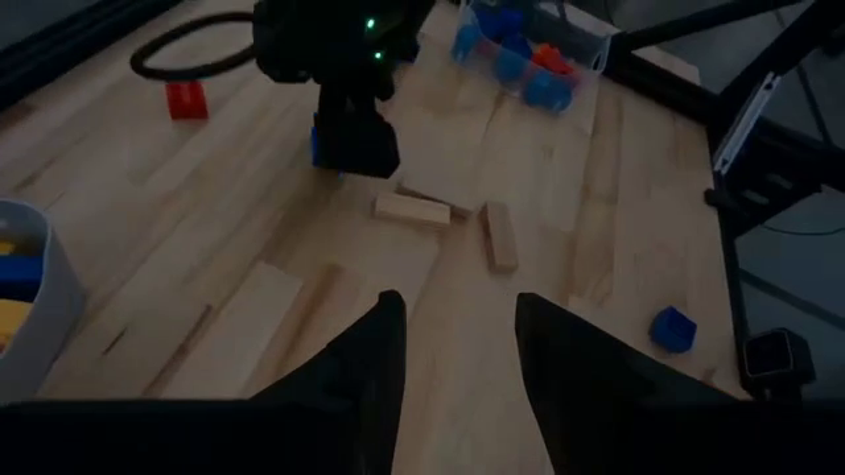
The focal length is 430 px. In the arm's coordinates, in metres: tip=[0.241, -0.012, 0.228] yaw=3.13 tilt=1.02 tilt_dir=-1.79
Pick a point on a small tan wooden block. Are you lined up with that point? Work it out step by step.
Small tan wooden block: pixel (499, 239)
Going straight down, the gripper lands at: (333, 463)
Gap right in the image ≈ 0.133 m
Gap up in the image ≈ 0.202 m
Image right, in the arm's axes = (cos(yaw), sin(yaw)) = (cos(3.13), sin(3.13)) = (-1.000, 0.012)
Image up, in the arm's axes = (-sin(yaw), cos(yaw)) = (-0.012, -1.000)
Move = gap right × image right + gap up × image up = 0.133 × (-1.000, 0.012) + 0.202 × (-0.012, -1.000) = (-0.135, -0.200) m
Target = tip + move = (0.241, -0.012) + (-0.135, -0.200) = (0.106, -0.212) m
Distance to move = √((-0.135)² + (-0.200)²) = 0.241 m
Lined up (within 0.02 m)? 0.241 ≥ 0.02, so no
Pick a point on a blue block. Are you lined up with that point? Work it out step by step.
Blue block: pixel (674, 327)
Going straight down, the gripper lands at: (333, 463)
Gap right in the image ≈ 0.307 m
Gap up in the image ≈ 0.128 m
Image right, in the arm's axes = (cos(yaw), sin(yaw)) = (cos(3.13), sin(3.13)) = (-1.000, 0.012)
Image up, in the arm's axes = (-sin(yaw), cos(yaw)) = (-0.012, -1.000)
Move = gap right × image right + gap up × image up = 0.307 × (-1.000, 0.012) + 0.128 × (-0.012, -1.000) = (-0.309, -0.124) m
Target = tip + move = (0.241, -0.012) + (-0.309, -0.124) = (-0.068, -0.136) m
Distance to move = √((-0.309)² + (-0.124)²) = 0.333 m
Lined up (within 0.02 m)? 0.333 ≥ 0.02, so no
